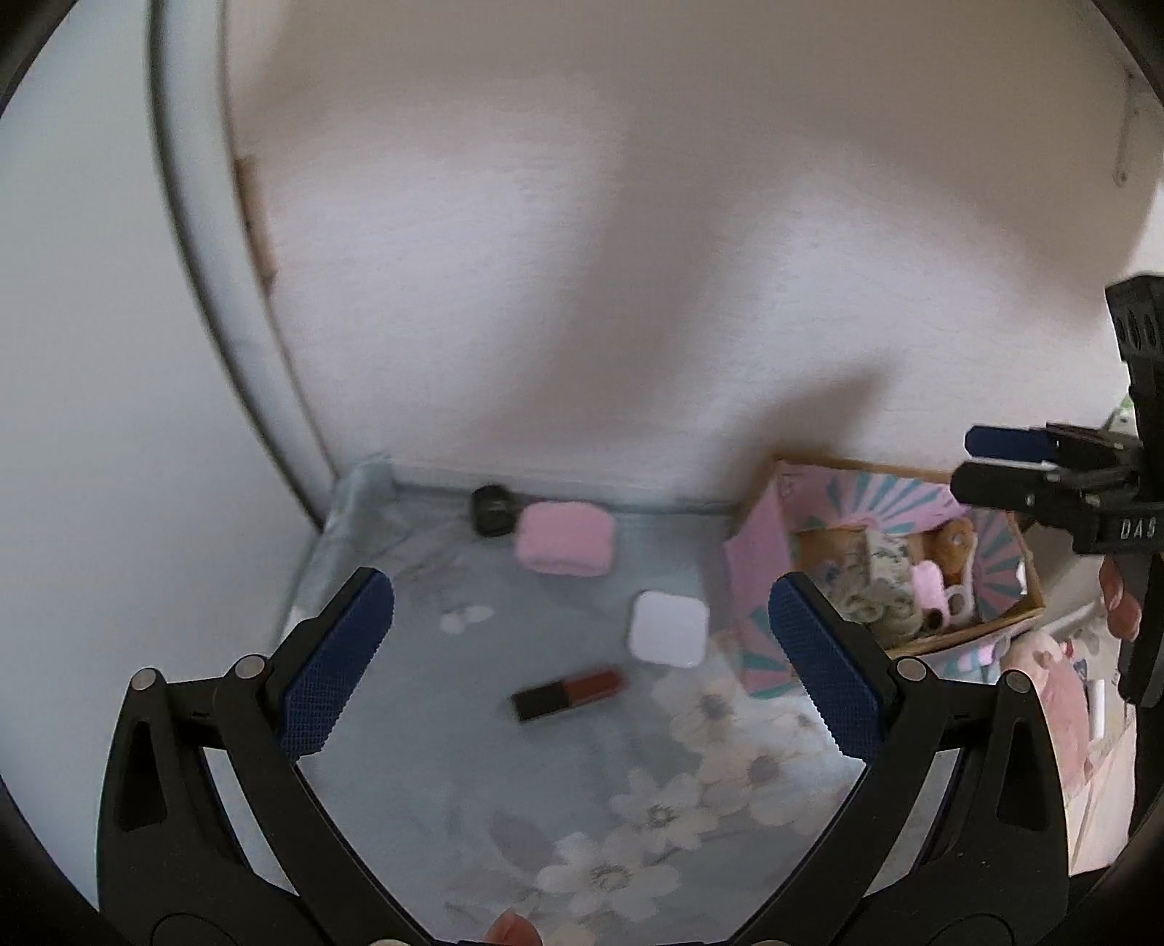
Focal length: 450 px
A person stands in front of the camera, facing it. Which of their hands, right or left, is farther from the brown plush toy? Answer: Right
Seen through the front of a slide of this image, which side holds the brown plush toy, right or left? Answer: Right
